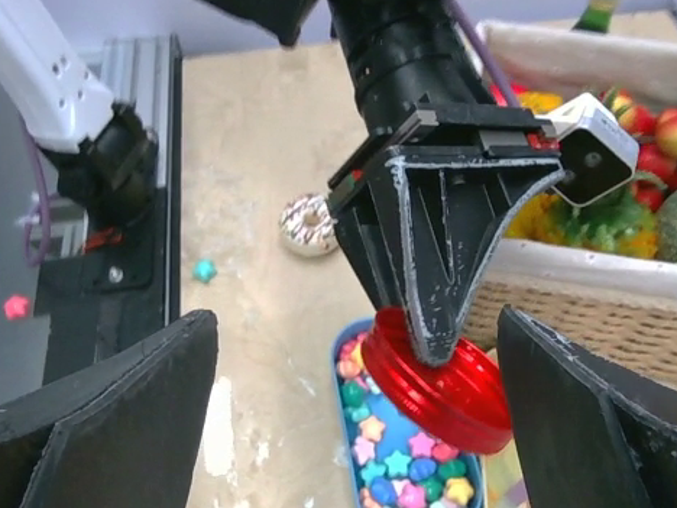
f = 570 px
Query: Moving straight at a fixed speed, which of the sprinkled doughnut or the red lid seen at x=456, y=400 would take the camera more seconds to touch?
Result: the sprinkled doughnut
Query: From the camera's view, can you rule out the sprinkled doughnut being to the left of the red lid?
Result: no
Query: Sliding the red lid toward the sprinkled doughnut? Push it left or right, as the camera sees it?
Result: left
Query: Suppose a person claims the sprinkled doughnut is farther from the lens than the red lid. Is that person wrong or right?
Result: right
